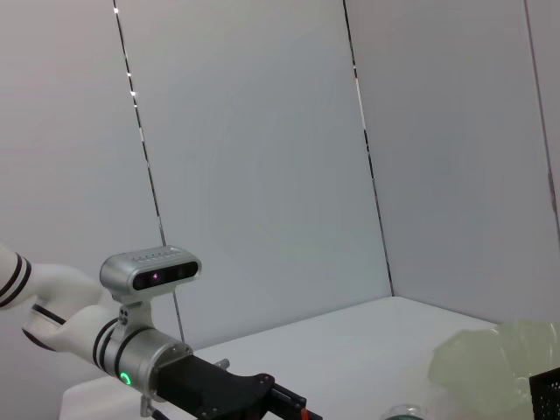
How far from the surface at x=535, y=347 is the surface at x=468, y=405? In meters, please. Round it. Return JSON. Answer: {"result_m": 0.13}
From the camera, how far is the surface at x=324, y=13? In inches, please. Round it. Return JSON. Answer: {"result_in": 38}
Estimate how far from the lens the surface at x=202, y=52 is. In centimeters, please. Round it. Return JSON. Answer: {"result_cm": 89}
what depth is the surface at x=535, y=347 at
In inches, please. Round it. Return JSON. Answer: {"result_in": 23}
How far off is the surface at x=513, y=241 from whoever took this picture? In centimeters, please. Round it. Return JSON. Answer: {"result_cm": 71}
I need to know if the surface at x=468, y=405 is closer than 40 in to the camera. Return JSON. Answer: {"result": true}
